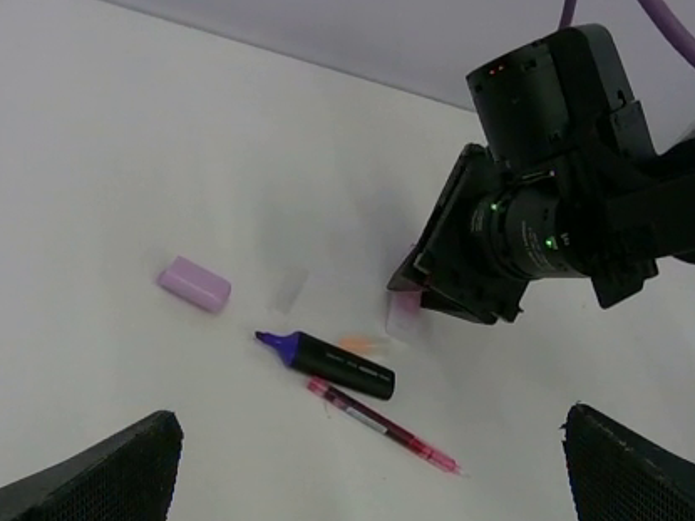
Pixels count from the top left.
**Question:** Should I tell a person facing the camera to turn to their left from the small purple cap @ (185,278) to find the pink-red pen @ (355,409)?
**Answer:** yes

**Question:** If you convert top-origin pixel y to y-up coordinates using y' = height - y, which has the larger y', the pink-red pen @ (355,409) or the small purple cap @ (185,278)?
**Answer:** the small purple cap

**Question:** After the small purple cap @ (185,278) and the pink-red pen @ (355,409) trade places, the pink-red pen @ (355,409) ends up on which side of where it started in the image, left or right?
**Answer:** left

